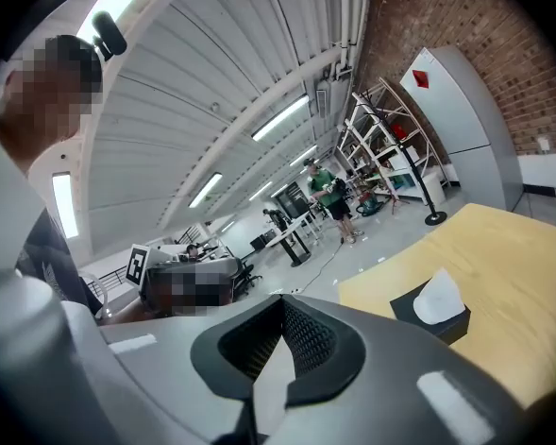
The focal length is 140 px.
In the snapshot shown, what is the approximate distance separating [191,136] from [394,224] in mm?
3406

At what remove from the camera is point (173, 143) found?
166.8 centimetres

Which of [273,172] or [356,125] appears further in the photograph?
[273,172]

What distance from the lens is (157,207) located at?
8.741 ft

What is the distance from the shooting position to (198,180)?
2798 mm

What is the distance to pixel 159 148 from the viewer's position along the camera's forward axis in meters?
1.57

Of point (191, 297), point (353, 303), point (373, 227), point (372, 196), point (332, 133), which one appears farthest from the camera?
point (332, 133)

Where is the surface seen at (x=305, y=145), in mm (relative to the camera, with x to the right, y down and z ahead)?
(997, -2826, 4845)

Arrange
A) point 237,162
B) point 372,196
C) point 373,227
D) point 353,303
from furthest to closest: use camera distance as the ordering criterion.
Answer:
point 237,162, point 372,196, point 373,227, point 353,303

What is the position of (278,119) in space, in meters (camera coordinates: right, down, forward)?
(0.007, -1.762, 2.138)

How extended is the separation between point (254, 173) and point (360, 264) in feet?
12.66

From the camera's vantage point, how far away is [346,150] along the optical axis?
4283 mm

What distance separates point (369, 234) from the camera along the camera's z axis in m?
2.15

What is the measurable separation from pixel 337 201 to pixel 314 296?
157.6 cm

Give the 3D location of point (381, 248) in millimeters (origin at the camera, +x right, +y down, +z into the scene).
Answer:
(1357, 346, 1600)

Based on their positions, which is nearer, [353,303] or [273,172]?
[353,303]

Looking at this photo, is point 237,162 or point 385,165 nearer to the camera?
point 385,165

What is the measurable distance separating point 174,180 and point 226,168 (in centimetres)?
129.7

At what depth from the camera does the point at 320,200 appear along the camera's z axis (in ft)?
8.03

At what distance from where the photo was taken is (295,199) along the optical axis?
5.34 meters

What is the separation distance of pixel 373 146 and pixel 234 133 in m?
2.81

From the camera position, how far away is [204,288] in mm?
163

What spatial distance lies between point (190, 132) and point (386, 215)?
140.35 inches
